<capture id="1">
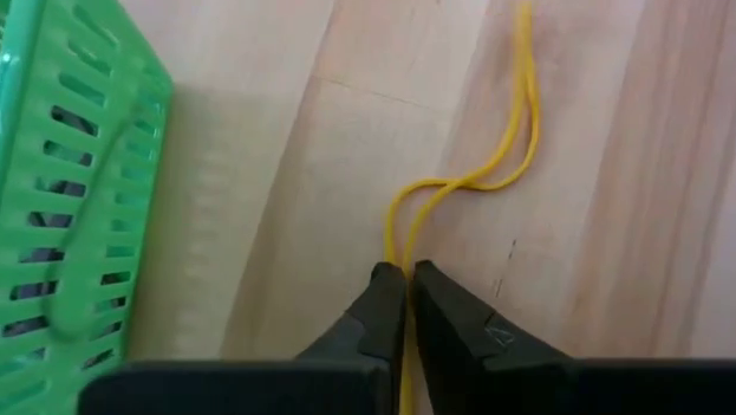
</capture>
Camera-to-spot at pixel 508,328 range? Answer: 6.6 cm
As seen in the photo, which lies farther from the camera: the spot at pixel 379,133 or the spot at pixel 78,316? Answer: the spot at pixel 379,133
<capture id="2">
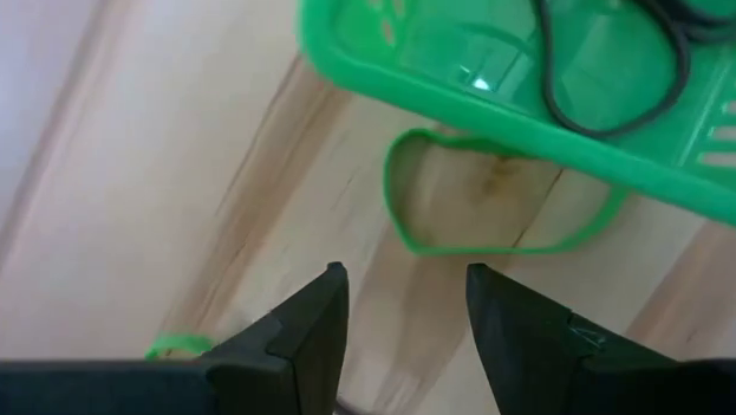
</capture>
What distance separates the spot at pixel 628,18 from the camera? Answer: 10.4 cm
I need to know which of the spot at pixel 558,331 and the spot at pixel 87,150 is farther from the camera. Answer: the spot at pixel 87,150
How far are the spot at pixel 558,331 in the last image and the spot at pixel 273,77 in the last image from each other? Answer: 9.8 cm
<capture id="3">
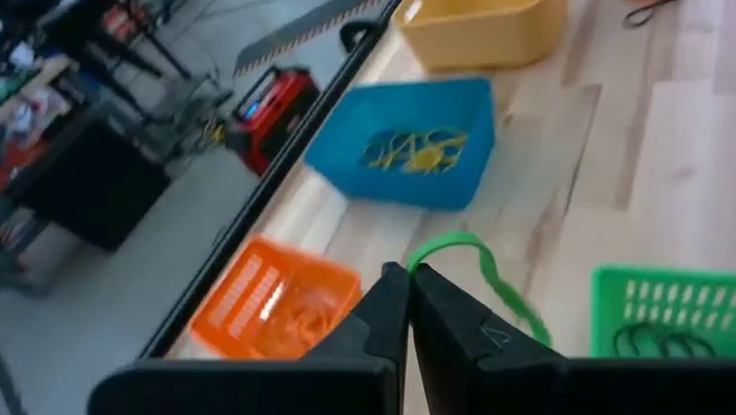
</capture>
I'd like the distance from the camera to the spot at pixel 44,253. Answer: 279.8 cm
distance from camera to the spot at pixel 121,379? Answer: 3.5 cm
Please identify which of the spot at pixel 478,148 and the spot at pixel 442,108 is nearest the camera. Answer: the spot at pixel 478,148
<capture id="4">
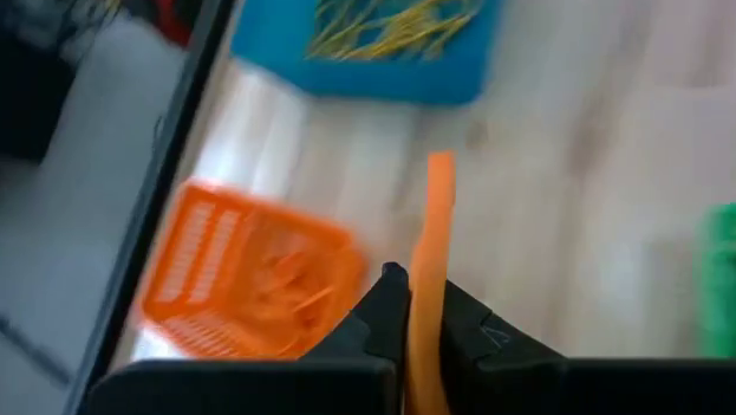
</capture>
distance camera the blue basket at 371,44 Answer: 31.0 cm
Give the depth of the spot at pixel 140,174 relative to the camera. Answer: 174.5 cm
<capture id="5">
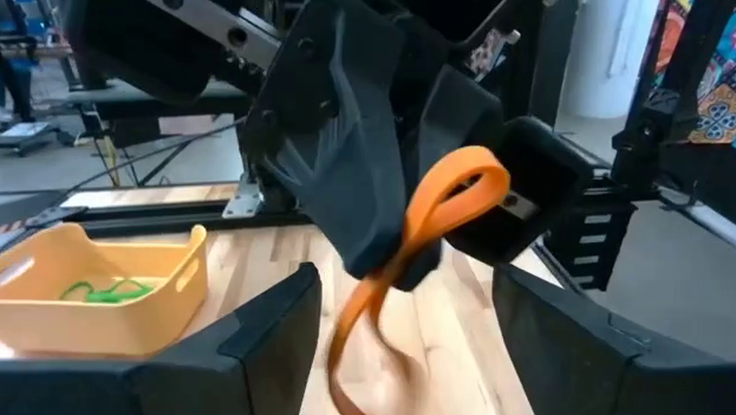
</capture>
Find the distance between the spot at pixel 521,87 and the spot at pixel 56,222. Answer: 73.4 cm
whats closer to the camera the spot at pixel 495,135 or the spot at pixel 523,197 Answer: the spot at pixel 495,135
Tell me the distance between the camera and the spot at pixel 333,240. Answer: 8.8 cm
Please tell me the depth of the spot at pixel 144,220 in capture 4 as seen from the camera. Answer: 36.2 cm
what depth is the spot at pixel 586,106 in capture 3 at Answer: 38.4 cm
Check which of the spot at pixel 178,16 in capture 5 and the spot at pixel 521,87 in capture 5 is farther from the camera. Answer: the spot at pixel 521,87 in capture 5
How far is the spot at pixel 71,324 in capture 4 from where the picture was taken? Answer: 172.1 cm
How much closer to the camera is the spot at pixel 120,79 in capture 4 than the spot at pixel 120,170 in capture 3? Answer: 33.5 cm
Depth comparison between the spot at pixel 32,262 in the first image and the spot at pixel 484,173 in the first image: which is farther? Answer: the spot at pixel 484,173 in the first image
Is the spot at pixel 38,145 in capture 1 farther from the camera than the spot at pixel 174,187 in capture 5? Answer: no
